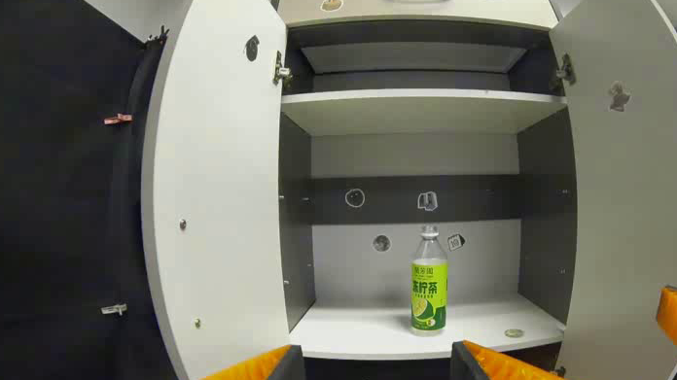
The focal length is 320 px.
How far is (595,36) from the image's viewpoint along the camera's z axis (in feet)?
0.875

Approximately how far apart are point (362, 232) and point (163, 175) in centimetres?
51.5

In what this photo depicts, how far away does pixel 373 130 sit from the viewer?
66.8 centimetres

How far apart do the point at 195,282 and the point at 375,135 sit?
1.797ft

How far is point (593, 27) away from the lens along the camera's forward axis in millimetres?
264

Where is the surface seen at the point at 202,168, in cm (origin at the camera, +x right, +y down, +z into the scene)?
(-12.7, -2.3, 27.1)

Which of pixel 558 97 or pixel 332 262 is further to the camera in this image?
pixel 332 262

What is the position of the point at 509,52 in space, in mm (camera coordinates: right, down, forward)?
(342, -331, 517)

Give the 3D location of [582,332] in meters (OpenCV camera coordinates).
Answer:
(0.355, 0.242, 0.308)

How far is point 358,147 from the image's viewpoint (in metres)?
0.695

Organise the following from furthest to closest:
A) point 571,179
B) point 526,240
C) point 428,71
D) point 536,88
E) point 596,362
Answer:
point 428,71
point 526,240
point 536,88
point 571,179
point 596,362

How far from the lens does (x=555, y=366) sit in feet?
1.148

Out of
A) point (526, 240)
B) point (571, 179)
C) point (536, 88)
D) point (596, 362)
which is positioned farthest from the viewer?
point (526, 240)

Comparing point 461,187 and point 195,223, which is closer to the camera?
point 195,223

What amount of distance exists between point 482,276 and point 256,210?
1.770 ft

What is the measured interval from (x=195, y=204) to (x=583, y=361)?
21.82 inches

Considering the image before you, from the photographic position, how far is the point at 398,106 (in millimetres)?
500

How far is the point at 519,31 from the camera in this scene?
417mm

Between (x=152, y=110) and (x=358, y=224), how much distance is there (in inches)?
21.10

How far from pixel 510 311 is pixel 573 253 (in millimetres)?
213

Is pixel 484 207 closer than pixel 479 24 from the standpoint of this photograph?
No

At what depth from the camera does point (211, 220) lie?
0.926 ft

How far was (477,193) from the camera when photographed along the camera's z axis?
0.649 m
